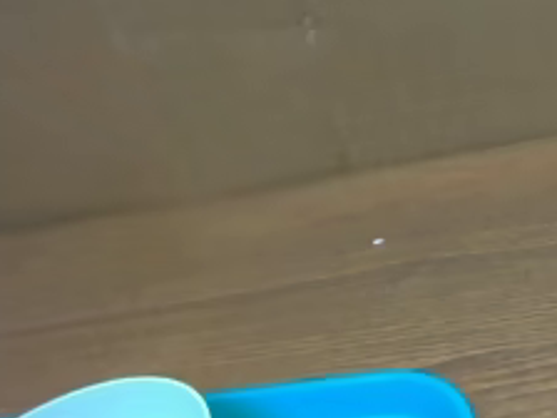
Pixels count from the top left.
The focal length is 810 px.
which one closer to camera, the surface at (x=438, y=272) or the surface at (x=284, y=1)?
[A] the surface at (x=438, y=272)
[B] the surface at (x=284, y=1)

[A]

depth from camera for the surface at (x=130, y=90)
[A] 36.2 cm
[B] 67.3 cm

[B]

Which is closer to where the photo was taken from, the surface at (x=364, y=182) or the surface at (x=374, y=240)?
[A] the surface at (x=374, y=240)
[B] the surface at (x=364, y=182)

[A]

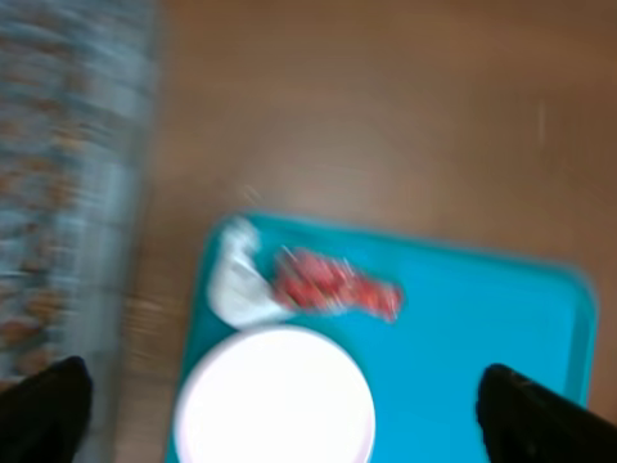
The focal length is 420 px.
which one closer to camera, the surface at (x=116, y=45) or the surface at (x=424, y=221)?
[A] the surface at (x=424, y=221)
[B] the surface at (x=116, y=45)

[B]

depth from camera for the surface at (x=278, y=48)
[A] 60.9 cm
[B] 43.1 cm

[B]

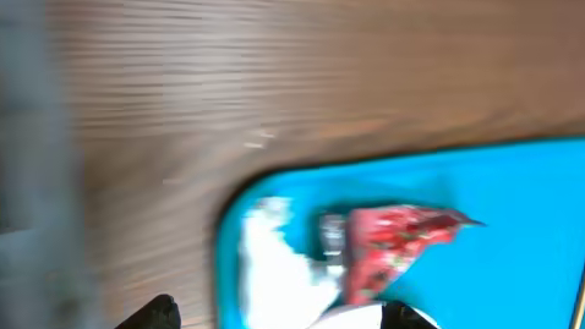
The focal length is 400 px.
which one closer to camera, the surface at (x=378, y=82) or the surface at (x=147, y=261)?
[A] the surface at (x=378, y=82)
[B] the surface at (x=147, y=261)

[B]

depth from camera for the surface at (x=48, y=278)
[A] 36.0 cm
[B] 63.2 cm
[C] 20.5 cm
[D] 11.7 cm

[C]

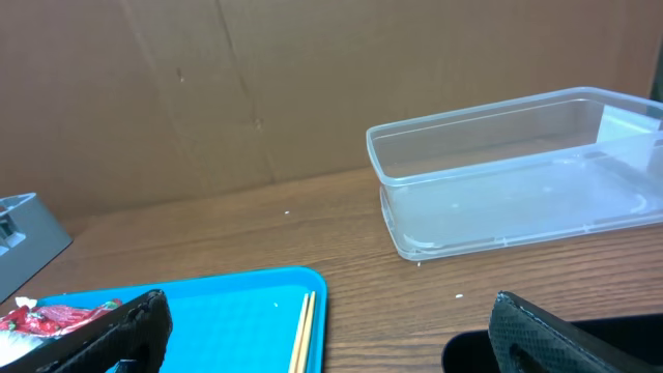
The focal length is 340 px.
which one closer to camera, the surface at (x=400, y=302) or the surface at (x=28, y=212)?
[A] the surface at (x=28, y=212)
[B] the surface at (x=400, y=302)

[B]

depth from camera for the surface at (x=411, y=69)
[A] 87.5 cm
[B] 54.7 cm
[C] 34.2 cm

[B]

